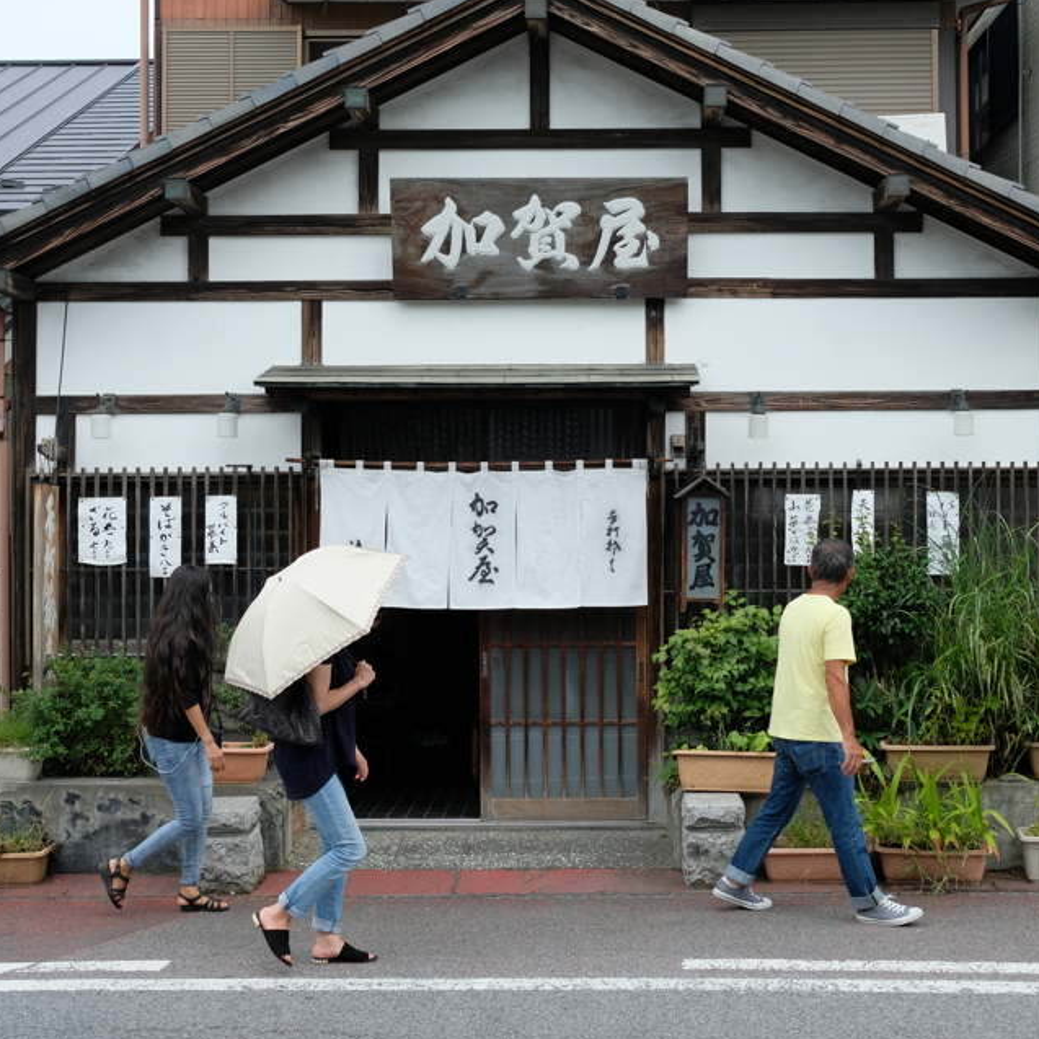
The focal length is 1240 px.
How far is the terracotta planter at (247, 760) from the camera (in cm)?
784.4
